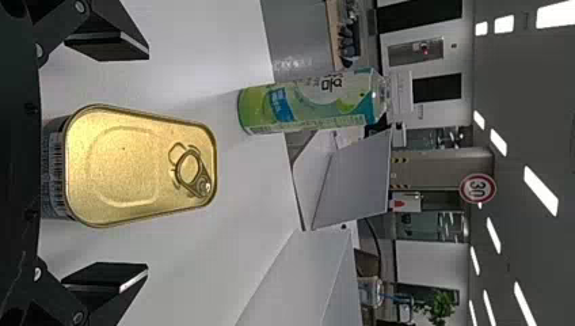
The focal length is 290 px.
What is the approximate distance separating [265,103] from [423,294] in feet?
39.848

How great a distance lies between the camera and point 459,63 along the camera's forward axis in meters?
9.417

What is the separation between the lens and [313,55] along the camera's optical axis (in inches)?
145.29

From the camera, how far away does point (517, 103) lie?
5.389 meters

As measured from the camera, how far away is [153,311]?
21.4cm

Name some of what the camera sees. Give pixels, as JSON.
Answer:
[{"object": "can", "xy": [139, 167]}]

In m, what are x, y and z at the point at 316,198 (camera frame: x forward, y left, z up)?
(0.932, -0.091, -0.117)

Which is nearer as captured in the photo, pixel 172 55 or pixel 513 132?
pixel 172 55

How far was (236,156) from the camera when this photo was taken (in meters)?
0.327

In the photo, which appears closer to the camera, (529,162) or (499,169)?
(529,162)

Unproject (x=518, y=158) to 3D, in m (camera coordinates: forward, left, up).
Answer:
(5.396, -4.287, 0.069)

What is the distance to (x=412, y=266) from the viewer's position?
10.665 metres

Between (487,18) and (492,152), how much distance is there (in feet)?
11.119

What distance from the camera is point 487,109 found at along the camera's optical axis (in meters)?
7.647

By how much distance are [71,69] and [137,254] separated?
12.6 cm

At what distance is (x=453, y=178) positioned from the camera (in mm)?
7615

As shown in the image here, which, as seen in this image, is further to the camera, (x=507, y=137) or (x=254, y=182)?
(x=507, y=137)

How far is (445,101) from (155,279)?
11.306 meters
